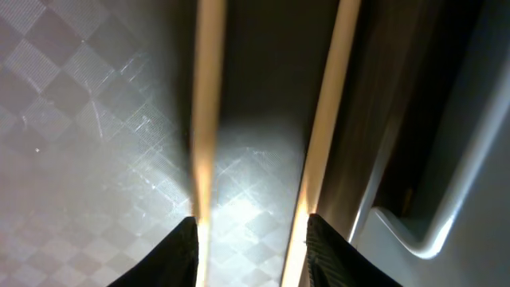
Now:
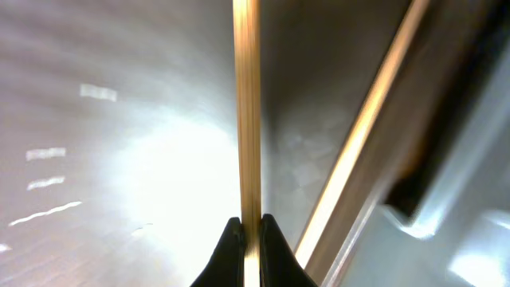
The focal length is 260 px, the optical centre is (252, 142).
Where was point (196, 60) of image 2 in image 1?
[45, 71]
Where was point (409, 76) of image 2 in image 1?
[385, 16]
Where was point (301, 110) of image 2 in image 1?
[231, 108]
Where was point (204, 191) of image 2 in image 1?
[137, 243]
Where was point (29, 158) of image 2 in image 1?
out of view
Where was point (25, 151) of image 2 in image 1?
out of view
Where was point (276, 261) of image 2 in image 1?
on the gripper
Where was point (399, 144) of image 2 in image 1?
[389, 126]
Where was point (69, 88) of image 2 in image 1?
out of view
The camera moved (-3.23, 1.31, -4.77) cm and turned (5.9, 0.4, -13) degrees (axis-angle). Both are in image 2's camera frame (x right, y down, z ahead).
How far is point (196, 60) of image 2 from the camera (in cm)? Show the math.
Same point in image 1: (45, 71)
Lens distortion: small
With the camera's turn undone = (45, 71) rotated by (-5.9, -0.4, 13) degrees = (66, 55)
Shift in x = 66 - 196 = -130 px
Pixels from centre = 66 - 252 = -186 px
Depth = (focal length * move right - pixels from centre * move ahead) / shift = (260 * (-3.23) - (-186) * (-4.77)) / (-130) = (-839.8 - 887.22) / (-130) = -1727.02 / (-130) = 13.3 cm
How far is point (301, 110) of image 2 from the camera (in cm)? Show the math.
Same point in image 1: (231, 108)
Lens distortion: small
With the camera's turn undone = (231, 108) rotated by (-5.9, -0.4, 13) degrees = (234, 131)
Shift in x = 234 - 301 = -67 px
Pixels from centre = 234 - 252 = -18 px
Depth = (focal length * move right - pixels from centre * move ahead) / shift = (260 * (-3.23) - (-18) * (-4.77)) / (-67) = (-839.8 - 85.86) / (-67) = -925.66 / (-67) = 13.8 cm
